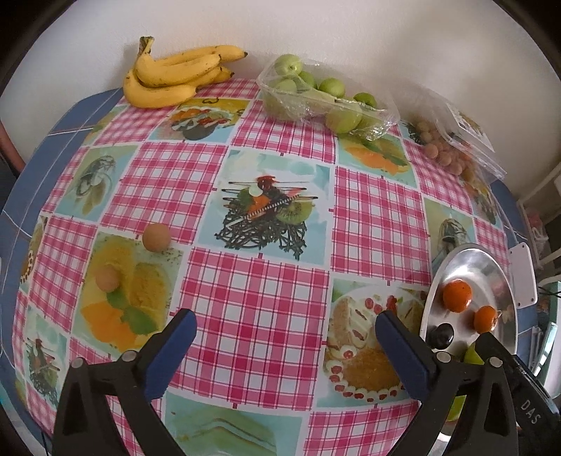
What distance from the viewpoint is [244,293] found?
17.1 cm

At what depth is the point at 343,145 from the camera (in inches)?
9.72

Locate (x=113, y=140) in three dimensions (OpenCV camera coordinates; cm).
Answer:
(-25.3, -15.8, 21.6)

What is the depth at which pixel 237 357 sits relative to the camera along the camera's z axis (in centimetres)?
15.1

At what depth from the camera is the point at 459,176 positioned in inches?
11.01

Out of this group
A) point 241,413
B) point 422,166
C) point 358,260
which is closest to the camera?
point 241,413

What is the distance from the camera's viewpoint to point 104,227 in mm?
172

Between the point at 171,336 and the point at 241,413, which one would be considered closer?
the point at 171,336

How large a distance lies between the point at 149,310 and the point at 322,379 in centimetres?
15.7

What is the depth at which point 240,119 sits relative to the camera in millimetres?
248

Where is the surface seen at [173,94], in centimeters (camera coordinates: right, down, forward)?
(-16.7, -23.0, 23.3)

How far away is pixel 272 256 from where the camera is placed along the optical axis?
0.606ft

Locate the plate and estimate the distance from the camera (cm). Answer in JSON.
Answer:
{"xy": [466, 253], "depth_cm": 18.2}

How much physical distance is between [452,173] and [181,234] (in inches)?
16.38

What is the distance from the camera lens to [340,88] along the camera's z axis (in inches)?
10.16

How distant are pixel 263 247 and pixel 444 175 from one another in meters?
0.315

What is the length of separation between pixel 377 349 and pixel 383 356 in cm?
1.1

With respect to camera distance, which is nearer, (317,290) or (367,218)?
(317,290)
